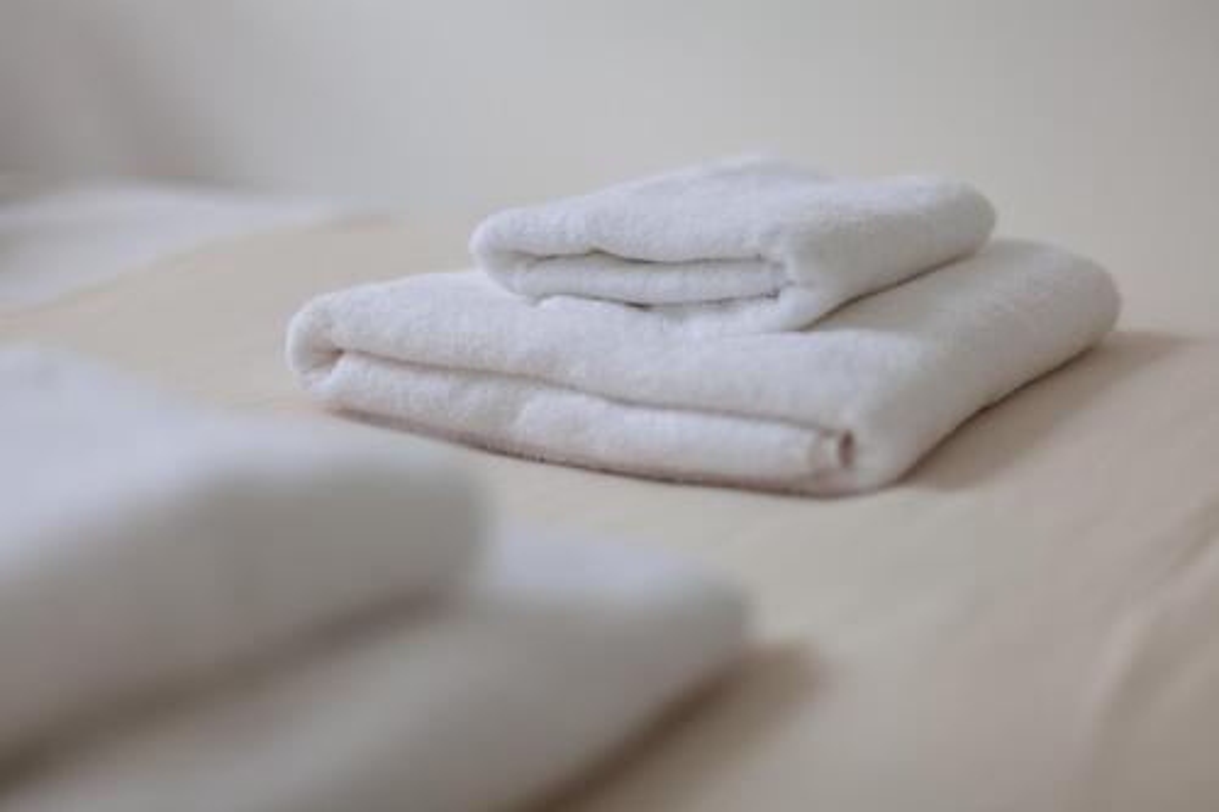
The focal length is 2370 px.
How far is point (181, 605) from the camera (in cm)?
80.7
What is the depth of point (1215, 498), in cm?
110.9
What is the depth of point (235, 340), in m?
1.46
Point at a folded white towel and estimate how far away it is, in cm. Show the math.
Pixel: (705, 381)
Edge pixels: (303, 381), (1108, 330)
Span in pixels = sqrt((1108 - 303)^2 + (381 - 330)^2) = 807 px
Actual span ≈ 41.0 cm
Distance from the camera = focal length * actual span / span in pixels = 2370 * 41.0 / 807 = 120.4 cm
